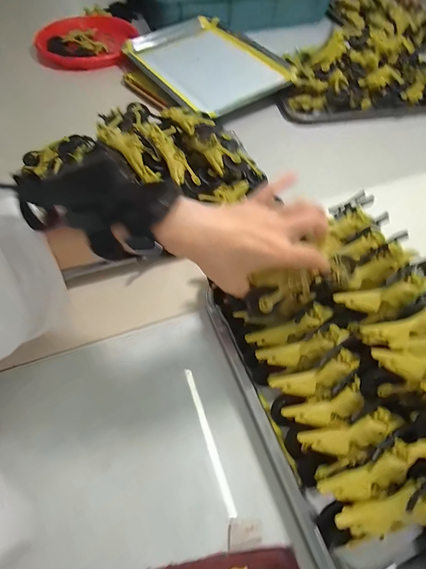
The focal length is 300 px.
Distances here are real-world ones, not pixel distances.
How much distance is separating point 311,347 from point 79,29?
0.910m

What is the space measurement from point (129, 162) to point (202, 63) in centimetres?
54.3

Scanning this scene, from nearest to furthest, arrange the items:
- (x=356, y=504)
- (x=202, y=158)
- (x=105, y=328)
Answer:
(x=356, y=504) < (x=105, y=328) < (x=202, y=158)

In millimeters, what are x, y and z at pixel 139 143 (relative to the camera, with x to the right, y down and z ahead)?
(-104, -199, 430)

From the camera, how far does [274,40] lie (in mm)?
894

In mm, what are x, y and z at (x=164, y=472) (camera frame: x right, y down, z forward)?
(-49, 188, 303)

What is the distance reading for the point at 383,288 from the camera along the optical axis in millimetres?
322

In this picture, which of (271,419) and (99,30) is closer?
(271,419)

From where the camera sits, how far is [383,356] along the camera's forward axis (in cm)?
27.6

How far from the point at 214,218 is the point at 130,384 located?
0.708 feet

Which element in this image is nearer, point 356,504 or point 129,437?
point 356,504

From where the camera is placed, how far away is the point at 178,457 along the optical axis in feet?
1.013

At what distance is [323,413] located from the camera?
29.8 centimetres

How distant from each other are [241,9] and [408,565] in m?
1.128

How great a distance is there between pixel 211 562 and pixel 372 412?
196 mm

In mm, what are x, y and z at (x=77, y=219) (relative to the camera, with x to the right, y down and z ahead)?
(-101, -49, 226)

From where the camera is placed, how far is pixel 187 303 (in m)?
0.400

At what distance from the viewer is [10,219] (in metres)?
0.247

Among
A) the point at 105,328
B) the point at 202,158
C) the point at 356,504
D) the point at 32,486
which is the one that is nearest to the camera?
the point at 356,504

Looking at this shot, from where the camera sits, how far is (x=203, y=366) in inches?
13.96

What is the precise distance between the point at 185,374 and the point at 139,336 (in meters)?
0.075

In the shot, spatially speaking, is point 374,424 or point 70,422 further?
point 70,422

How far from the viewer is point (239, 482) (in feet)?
0.990
